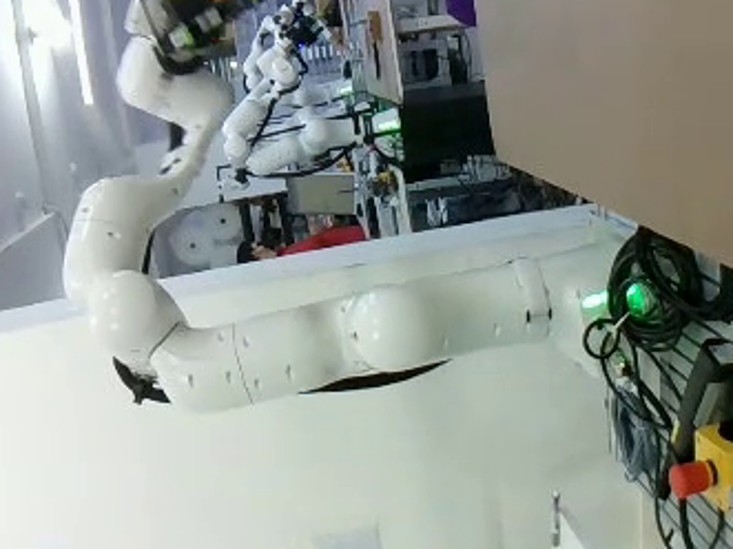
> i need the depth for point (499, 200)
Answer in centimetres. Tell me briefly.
The distance between the lens and point (499, 200) is 303.8 centimetres.
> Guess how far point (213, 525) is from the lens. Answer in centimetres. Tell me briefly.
Point (213, 525) is at a depth of 153.3 centimetres.
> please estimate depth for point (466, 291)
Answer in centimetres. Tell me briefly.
Point (466, 291) sits 100.0 centimetres from the camera.
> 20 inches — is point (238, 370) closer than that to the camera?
no
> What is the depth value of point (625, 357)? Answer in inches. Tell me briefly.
The distance from the camera to point (625, 357) is 39.1 inches.
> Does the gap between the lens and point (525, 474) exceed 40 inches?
yes
